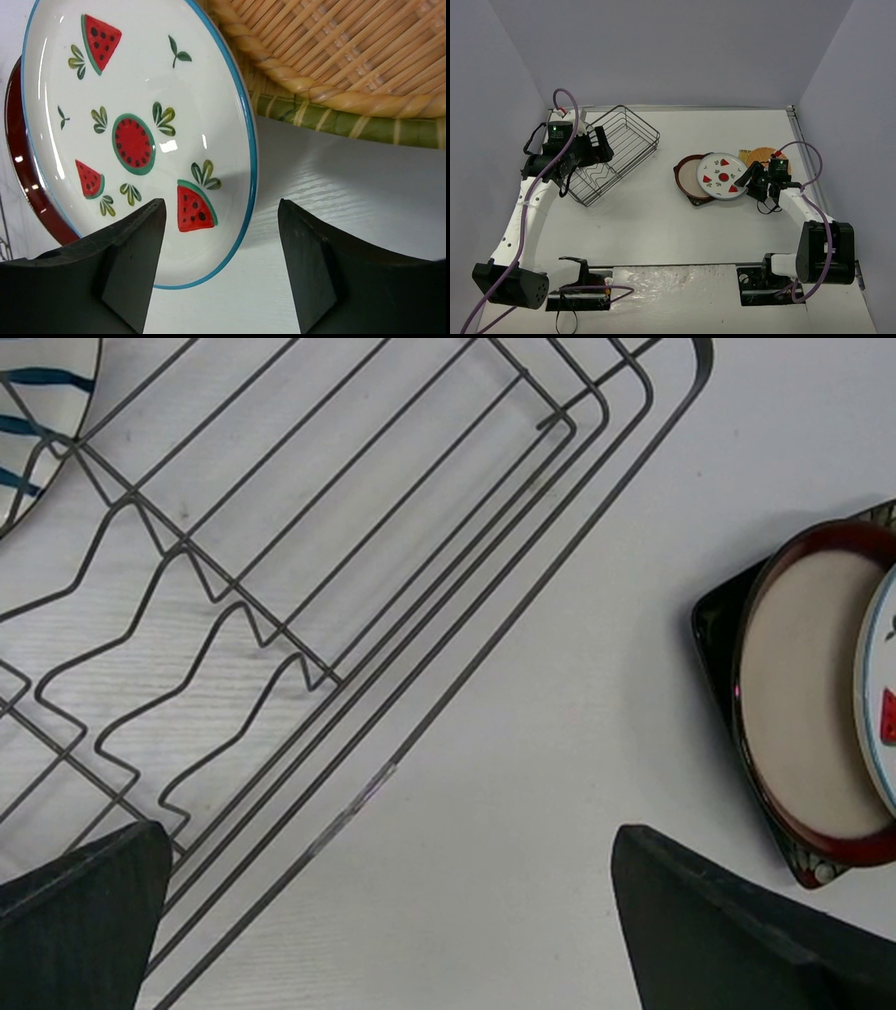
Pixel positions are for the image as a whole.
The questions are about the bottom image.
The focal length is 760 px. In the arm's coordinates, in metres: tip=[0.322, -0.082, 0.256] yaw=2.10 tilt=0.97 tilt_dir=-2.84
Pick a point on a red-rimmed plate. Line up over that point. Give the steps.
Red-rimmed plate: pixel (802, 710)
Spot straight below the gripper: (260, 805)
Gap right in the picture ≈ 0.293 m
Gap up in the picture ≈ 0.052 m
Picture right, in the arm's axes = (cos(yaw), sin(yaw)) = (cos(2.10), sin(2.10)) = (-0.505, 0.863)
Picture up, in the arm's axes = (-sin(yaw), cos(yaw)) = (-0.863, -0.505)
Move = gap right · picture right + gap up · picture up = 0.293 · (-0.505, 0.863) + 0.052 · (-0.863, -0.505) = (-0.193, 0.227) m
Target = tip + move = (0.322, -0.082) + (-0.193, 0.227) = (0.129, 0.145) m
Length of the move = √((-0.193)² + 0.227²) = 0.298 m
Lined up already (within 0.02 m)? 0.298 ≥ 0.02, so no
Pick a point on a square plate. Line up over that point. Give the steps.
Square plate: pixel (719, 652)
Spot straight below the gripper: (260, 805)
Gap right in the picture ≈ 0.243 m
Gap up in the picture ≈ 0.084 m
Picture right, in the arm's axes = (cos(yaw), sin(yaw)) = (cos(2.10), sin(2.10)) = (-0.505, 0.863)
Picture up, in the arm's axes = (-sin(yaw), cos(yaw)) = (-0.863, -0.505)
Move = gap right · picture right + gap up · picture up = 0.243 · (-0.505, 0.863) + 0.084 · (-0.863, -0.505) = (-0.195, 0.167) m
Target = tip + move = (0.322, -0.082) + (-0.195, 0.167) = (0.127, 0.085) m
Length of the move = √((-0.195)² + 0.167²) = 0.257 m
Lined up already (within 0.02 m)? 0.257 ≥ 0.02, so no
